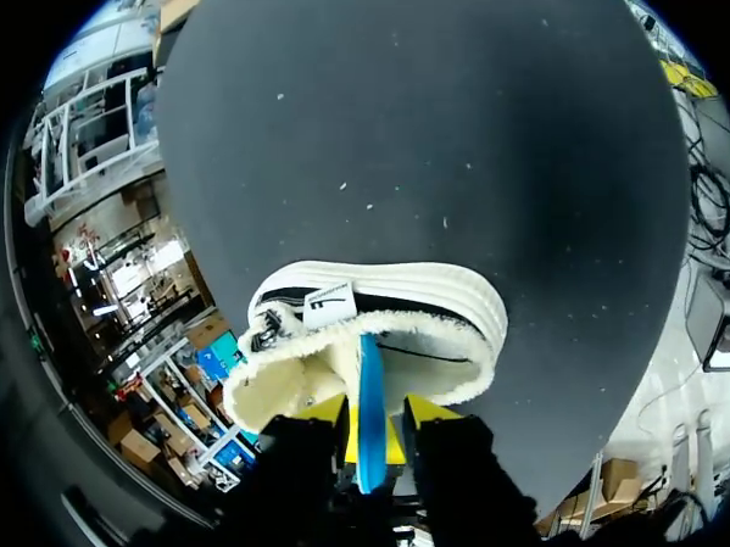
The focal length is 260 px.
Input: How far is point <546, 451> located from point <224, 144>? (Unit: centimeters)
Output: 46.7 cm or so.
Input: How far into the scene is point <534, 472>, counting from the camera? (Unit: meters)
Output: It's roughly 0.178 m from the lens.
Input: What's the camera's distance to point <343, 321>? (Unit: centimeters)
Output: Point <343, 321> sits about 13.7 cm away.
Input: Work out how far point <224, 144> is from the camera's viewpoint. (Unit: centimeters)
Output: About 22.7 cm.
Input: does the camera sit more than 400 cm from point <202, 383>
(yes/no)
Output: no
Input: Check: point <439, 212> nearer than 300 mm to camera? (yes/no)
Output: yes
